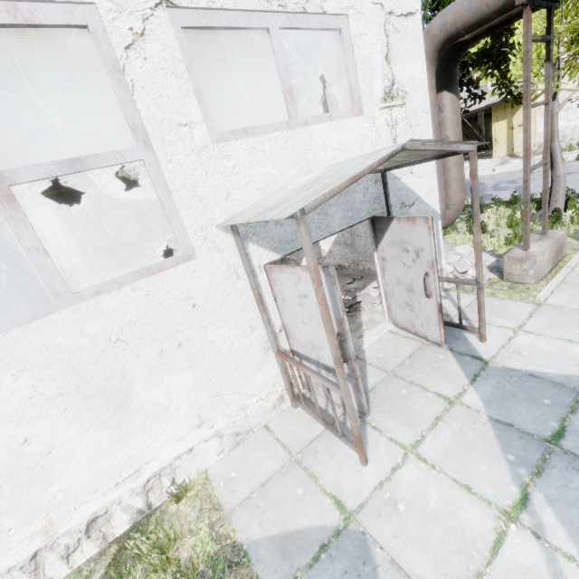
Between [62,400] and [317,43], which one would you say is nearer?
[62,400]

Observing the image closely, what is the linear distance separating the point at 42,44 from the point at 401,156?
6424mm

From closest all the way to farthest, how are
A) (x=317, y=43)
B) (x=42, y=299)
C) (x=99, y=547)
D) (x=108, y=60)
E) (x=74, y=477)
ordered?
(x=108, y=60) < (x=74, y=477) < (x=99, y=547) < (x=317, y=43) < (x=42, y=299)

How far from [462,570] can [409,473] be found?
861mm

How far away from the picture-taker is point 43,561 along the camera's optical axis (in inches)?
120

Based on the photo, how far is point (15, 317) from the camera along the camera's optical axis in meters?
2.68

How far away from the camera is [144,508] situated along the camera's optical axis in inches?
140

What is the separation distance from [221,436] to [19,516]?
82.1 inches

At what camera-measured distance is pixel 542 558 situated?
2297 millimetres

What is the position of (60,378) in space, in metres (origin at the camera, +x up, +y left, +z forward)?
(-0.89, 2.30, 2.90)

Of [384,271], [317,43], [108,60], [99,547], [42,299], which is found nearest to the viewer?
[108,60]

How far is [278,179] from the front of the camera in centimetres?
395

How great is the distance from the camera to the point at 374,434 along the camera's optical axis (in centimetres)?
373

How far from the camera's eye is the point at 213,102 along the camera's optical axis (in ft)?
37.1

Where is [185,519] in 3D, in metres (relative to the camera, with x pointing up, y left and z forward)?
(-2.69, 1.21, 3.39)

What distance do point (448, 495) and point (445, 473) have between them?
0.74 feet

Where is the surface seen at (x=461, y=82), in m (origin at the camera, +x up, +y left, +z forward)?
(7.39, -6.16, 10.35)

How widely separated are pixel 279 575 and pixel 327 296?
107 inches

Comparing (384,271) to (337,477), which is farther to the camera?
(384,271)

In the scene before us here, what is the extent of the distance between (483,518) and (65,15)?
5.89 metres

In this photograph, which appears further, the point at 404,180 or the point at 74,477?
the point at 404,180

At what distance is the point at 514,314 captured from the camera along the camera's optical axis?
5.19 metres

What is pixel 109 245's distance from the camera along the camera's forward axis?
9.80 metres
